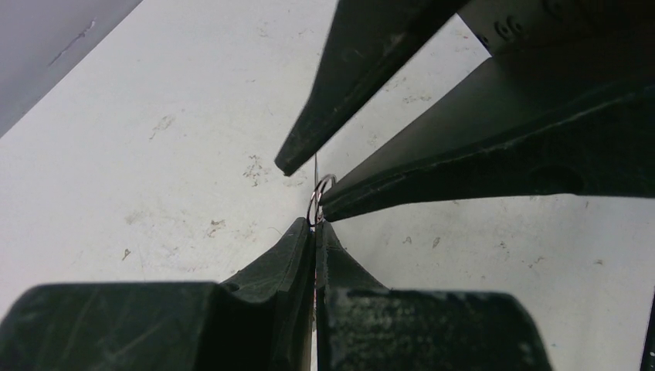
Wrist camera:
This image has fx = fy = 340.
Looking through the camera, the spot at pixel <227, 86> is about forty-one centimetres away.
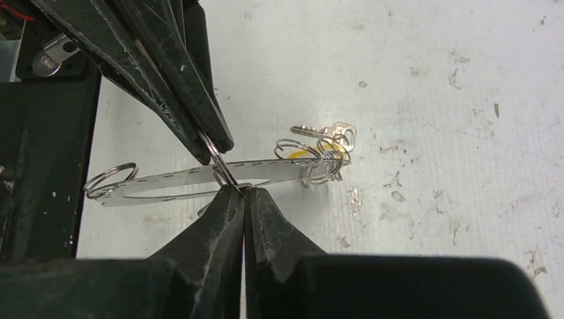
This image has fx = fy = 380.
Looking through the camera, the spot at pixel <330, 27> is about thirty-five centimetres away.
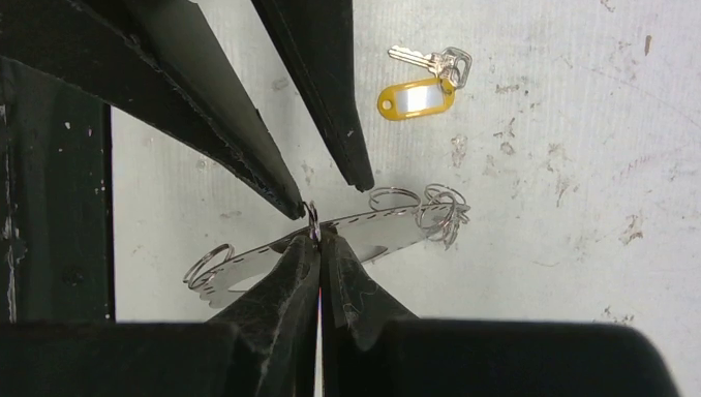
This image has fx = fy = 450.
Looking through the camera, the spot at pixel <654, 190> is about thirty-one centimetres away.
